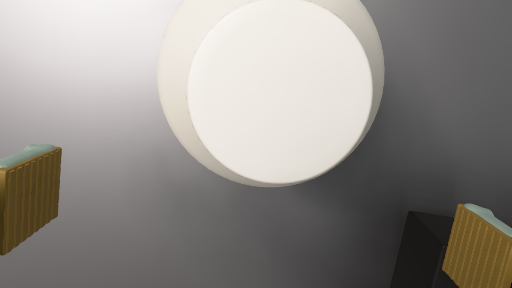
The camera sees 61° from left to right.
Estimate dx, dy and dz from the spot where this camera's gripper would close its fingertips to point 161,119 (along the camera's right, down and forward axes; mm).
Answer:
(-74, -48, 142)

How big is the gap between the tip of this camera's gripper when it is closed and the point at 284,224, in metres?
0.163

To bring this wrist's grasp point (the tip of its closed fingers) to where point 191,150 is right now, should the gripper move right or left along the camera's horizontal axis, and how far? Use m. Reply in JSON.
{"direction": "left", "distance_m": 0.031}

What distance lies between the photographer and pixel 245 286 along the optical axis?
36.7 centimetres

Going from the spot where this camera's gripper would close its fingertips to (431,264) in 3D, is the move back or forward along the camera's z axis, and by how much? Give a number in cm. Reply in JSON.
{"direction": "forward", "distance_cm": 6.3}

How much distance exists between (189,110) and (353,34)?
0.155 feet

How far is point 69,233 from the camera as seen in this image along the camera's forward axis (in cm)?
35.8

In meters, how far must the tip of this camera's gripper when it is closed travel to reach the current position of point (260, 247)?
0.171

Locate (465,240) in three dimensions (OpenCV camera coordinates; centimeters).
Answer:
(8.8, 4.1, 18.5)

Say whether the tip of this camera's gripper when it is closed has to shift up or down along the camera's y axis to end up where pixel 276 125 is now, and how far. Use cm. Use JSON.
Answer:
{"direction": "up", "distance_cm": 3.4}

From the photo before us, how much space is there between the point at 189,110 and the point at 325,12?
0.143ft

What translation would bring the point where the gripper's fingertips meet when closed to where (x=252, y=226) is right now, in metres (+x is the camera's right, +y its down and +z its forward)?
(-0.003, 0.038, 0.158)

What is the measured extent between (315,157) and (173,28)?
0.105 m

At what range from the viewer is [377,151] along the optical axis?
13.52 inches

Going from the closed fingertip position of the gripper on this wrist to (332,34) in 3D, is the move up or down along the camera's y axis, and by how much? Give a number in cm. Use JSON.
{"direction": "up", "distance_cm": 5.7}

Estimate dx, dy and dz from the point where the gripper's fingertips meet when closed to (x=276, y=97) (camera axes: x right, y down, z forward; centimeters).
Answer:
(0.5, -4.2, -8.2)

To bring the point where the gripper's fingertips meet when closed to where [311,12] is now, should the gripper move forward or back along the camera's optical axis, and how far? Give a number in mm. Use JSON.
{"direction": "back", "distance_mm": 86}

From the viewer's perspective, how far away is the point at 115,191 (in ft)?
1.152

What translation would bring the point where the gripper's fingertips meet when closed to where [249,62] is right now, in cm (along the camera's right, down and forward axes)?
(-0.2, -5.1, -8.4)

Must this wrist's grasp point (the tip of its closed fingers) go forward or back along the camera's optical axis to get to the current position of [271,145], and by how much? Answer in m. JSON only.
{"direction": "back", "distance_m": 0.079}
